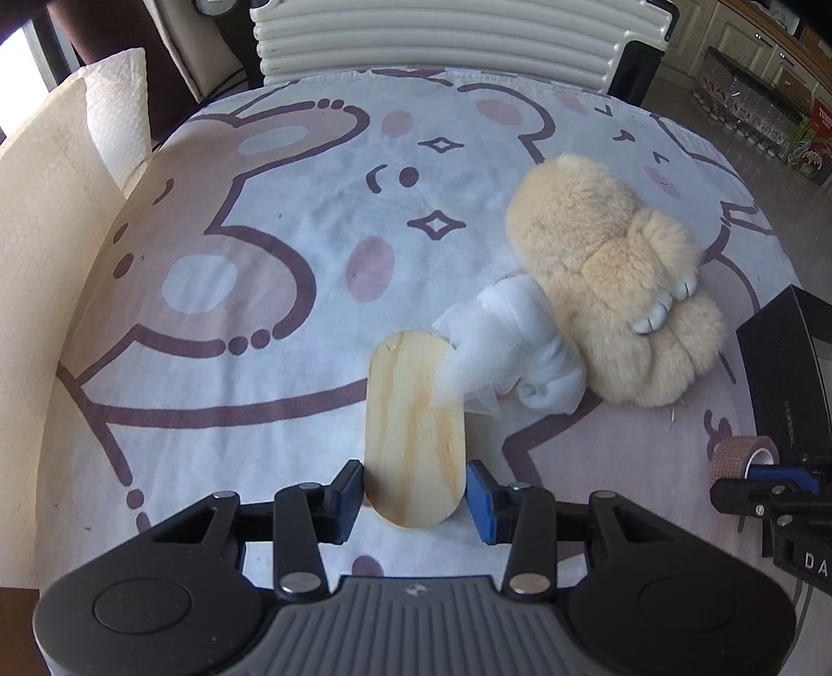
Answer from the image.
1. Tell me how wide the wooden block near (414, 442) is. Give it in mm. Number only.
39
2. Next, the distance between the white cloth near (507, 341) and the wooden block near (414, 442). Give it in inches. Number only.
2.3
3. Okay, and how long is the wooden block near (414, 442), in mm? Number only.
81
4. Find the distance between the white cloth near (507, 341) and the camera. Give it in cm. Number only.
16.4
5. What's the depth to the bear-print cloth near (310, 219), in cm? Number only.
24.4
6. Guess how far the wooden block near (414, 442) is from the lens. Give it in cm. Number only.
15.3
